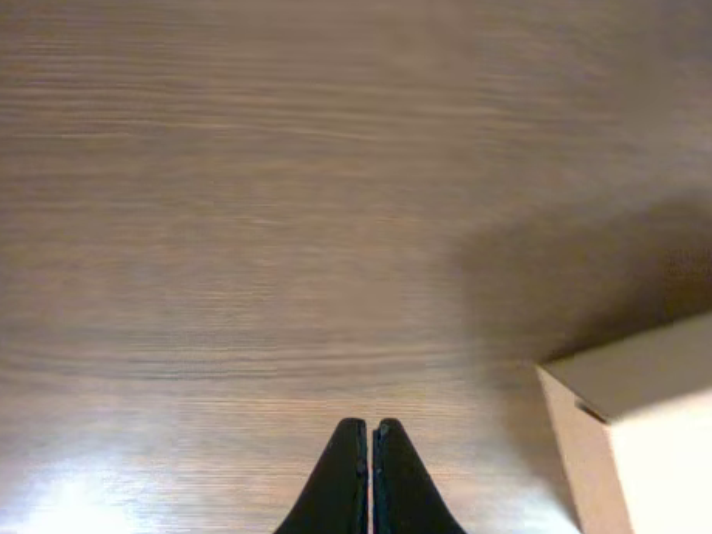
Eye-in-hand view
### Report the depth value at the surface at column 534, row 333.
around 341 millimeters

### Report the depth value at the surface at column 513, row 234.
around 337 millimeters

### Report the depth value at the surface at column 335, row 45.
around 332 millimeters

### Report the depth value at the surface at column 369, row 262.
around 340 millimeters

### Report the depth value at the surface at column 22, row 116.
around 339 millimeters

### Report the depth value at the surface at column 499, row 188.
around 335 millimeters

